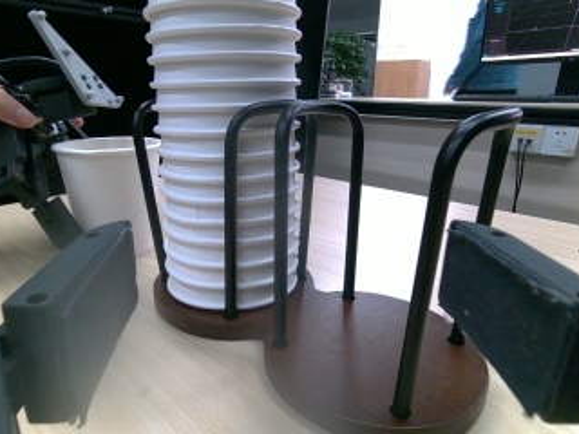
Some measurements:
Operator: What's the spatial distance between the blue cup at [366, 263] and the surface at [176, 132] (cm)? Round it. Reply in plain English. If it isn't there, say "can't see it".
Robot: can't see it
Operator: Can you see the holder? Yes or no?
Robot: yes
Operator: What's the distance to the surface at [397, 37] from the camera position (cm)? Round it. Reply in plain English.
Robot: Maybe 449 cm.
Operator: Depth to the surface at [201, 320], please. Measure in cm. Round it. Reply in plain English.
Robot: The surface at [201, 320] sits about 22 cm away.
Operator: Where in the image can you see any cup? If it isn't there, say "can't see it".
Robot: [102, 185]
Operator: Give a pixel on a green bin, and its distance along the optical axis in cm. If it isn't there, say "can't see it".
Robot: can't see it
